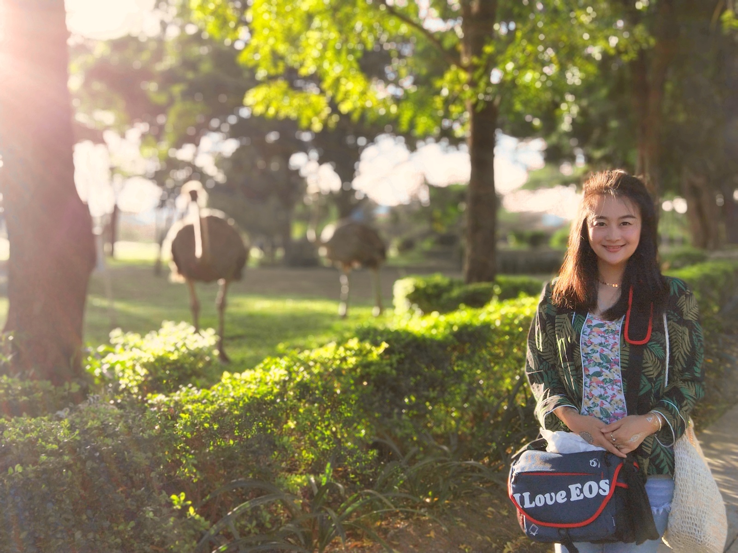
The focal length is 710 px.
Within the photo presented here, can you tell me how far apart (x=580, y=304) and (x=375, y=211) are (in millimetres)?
56502

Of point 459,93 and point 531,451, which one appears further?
point 459,93

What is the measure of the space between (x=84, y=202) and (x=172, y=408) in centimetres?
280

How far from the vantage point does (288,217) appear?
130 ft

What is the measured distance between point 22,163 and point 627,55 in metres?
8.59

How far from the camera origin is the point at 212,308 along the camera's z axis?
17.4 meters

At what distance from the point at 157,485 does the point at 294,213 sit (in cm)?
5153

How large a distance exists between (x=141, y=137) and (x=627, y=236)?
98.8 feet

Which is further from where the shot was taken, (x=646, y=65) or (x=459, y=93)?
(x=646, y=65)

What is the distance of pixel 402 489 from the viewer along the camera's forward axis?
4.26 meters

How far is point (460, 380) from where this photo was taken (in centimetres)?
506

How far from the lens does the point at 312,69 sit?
36.3 feet

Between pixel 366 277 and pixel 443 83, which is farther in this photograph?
pixel 366 277

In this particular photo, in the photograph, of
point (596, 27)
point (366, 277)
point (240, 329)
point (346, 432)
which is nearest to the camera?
point (346, 432)

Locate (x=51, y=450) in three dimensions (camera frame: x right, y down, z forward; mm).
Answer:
(-1419, 777, 3156)

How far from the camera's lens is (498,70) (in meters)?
9.23

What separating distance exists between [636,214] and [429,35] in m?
7.72

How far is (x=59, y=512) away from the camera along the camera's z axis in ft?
9.86

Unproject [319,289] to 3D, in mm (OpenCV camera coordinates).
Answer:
(-1689, 436, 24250)

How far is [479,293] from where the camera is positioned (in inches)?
402

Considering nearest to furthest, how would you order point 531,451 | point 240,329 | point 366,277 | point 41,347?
point 531,451
point 41,347
point 240,329
point 366,277

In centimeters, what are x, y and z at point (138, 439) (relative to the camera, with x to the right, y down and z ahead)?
(-109, 77, 333)

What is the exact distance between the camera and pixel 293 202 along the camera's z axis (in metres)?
40.2
